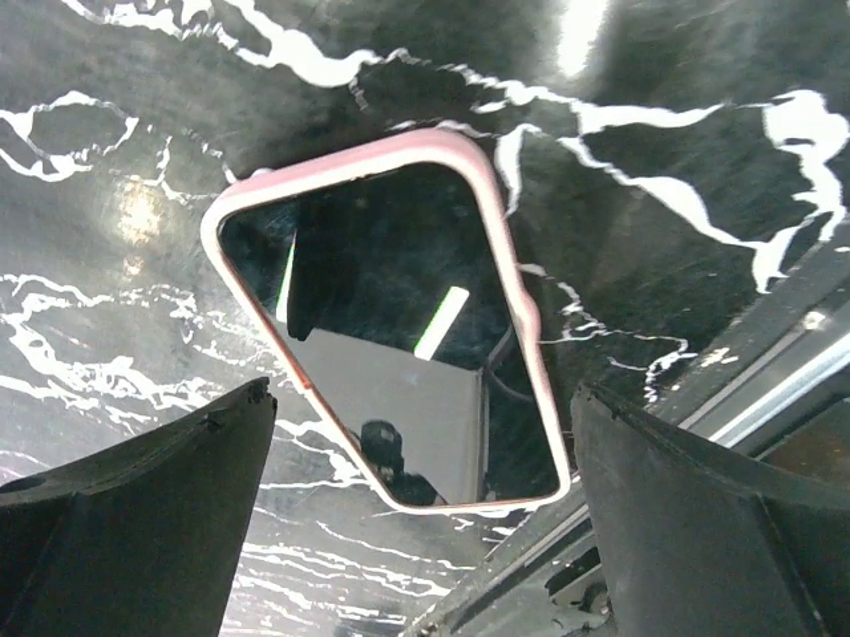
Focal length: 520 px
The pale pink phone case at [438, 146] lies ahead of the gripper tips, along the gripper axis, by 0.8in.
